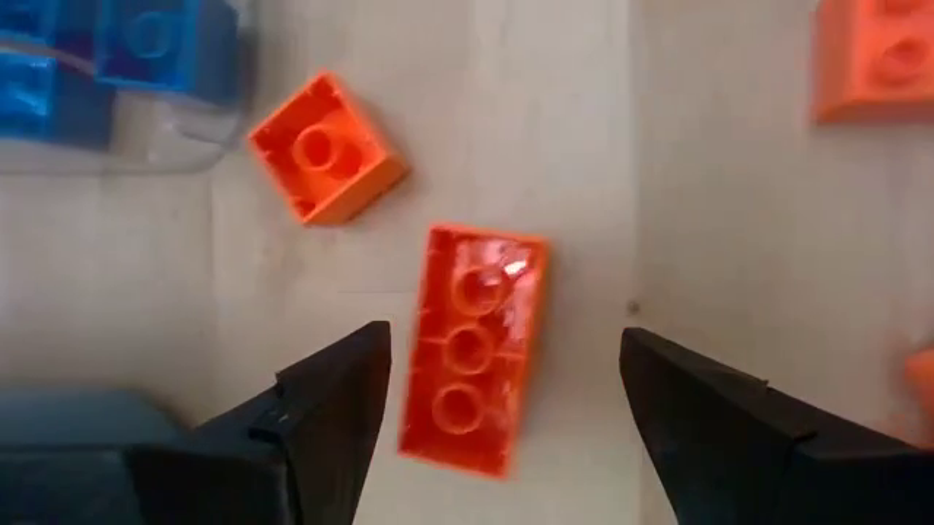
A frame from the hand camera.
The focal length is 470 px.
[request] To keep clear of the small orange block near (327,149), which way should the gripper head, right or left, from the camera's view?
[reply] Right.
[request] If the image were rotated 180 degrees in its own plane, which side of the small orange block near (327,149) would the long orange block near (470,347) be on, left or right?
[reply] Left.
